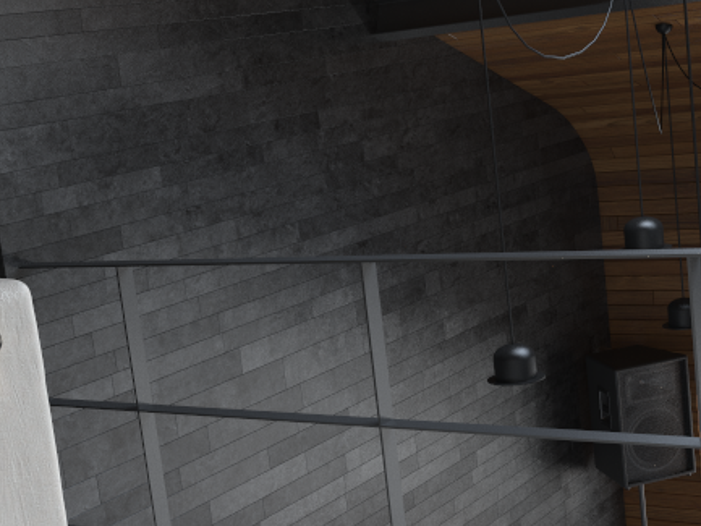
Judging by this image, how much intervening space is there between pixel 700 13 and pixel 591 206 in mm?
2190

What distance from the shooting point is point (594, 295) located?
8.53 m

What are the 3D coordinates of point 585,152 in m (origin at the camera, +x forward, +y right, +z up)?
(8.42, 1.35, 0.63)

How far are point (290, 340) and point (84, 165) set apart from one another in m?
1.38

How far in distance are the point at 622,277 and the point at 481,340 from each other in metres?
1.54

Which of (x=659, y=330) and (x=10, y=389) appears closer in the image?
(x=10, y=389)

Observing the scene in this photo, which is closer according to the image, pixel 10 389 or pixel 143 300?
pixel 10 389

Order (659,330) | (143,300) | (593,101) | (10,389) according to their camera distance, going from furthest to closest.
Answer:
(659,330) → (593,101) → (143,300) → (10,389)

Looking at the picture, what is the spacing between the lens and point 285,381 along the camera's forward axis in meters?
6.00

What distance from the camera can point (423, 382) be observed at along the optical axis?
692 cm

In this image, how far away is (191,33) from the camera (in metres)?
5.53

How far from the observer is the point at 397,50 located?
22.2 feet

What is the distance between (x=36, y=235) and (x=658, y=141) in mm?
4394

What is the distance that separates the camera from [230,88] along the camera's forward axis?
225 inches

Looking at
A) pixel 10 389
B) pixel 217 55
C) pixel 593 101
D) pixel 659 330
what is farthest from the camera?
pixel 659 330

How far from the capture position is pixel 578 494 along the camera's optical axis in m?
8.33

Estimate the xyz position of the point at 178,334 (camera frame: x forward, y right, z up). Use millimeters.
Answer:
(5434, -654, -271)

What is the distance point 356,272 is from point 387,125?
28.6 inches

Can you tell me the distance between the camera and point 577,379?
8.33 meters

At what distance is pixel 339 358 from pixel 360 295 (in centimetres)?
32

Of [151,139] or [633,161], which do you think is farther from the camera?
[633,161]

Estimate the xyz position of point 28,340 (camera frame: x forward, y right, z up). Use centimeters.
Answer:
(299, -68, -16)

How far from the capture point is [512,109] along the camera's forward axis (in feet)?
25.2
